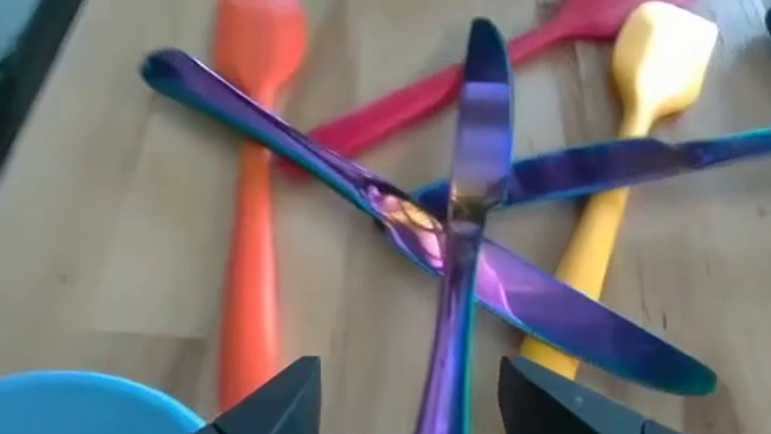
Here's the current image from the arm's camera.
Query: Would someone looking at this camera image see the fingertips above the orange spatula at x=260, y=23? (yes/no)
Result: No
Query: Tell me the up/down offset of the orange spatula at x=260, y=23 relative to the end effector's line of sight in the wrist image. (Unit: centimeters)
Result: 8.4 up
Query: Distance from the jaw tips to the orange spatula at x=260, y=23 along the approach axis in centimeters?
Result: 15.3
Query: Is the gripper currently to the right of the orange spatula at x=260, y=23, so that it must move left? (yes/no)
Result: Yes
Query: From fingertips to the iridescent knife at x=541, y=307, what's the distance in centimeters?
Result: 6.3
